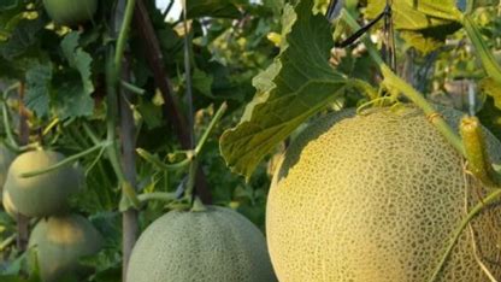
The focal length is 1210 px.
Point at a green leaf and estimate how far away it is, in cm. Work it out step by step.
Location: (78, 59)
Edges: (68, 34), (92, 92)
Span in the image = sqrt((92 - 68)^2 + (92 - 34)^2) = 63 px
Actual span: about 9.0 cm
Depth = focal length * actual span / span in the image = 1210 * 9.0 / 63 = 172.9 cm
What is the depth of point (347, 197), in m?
1.134
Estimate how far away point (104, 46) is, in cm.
179.0
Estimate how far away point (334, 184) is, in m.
1.145
